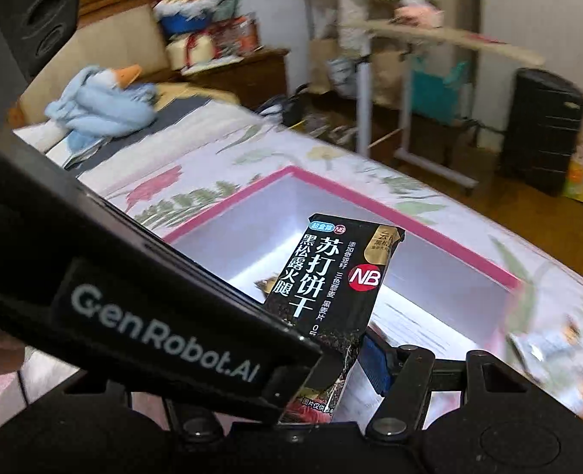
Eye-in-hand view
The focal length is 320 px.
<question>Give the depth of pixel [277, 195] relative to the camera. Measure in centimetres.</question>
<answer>Roughly 40.8 cm.</answer>
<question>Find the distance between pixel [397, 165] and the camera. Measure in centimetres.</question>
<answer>It's 134.4 cm away.</answer>
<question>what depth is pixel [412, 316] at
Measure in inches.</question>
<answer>Around 12.8 in.</answer>
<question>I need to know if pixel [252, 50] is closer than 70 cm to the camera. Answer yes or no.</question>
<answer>No.</answer>
